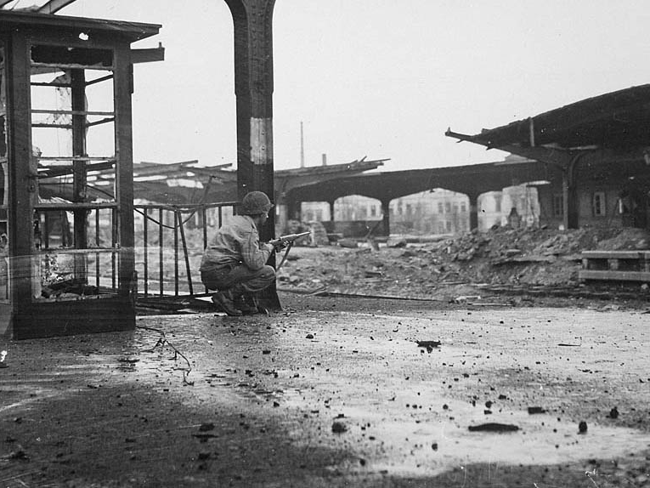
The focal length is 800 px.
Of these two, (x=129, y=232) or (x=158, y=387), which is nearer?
(x=158, y=387)

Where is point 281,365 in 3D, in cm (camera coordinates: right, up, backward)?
(-36, -101, -670)

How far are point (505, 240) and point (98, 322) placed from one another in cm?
1442

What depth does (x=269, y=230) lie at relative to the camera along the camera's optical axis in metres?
12.4

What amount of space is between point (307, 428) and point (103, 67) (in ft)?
20.7

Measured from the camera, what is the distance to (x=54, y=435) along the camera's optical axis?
440 centimetres

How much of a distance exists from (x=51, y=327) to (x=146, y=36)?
3.62 meters

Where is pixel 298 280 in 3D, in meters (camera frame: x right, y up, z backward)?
(-0.67, -0.94, -20.40)

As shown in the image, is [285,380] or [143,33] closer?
[285,380]

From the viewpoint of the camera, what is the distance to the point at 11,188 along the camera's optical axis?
29.4 feet

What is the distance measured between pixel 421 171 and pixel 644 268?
2184cm

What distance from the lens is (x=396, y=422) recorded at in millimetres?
4608

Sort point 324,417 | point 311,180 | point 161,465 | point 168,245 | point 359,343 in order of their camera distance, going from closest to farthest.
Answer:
point 161,465
point 324,417
point 359,343
point 311,180
point 168,245

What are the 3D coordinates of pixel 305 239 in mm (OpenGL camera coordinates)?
(-941, 225, -38651)

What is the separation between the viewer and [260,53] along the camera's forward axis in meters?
12.1

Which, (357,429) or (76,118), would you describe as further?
(76,118)

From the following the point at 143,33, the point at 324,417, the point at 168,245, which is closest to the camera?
the point at 324,417

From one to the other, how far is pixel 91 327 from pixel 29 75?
296cm

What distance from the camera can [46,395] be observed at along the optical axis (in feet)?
18.1

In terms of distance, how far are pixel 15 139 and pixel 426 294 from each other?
9.60m

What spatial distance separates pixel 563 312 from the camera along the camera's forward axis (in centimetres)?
1197

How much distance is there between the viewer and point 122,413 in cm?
490

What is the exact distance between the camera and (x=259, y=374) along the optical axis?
6.23 m
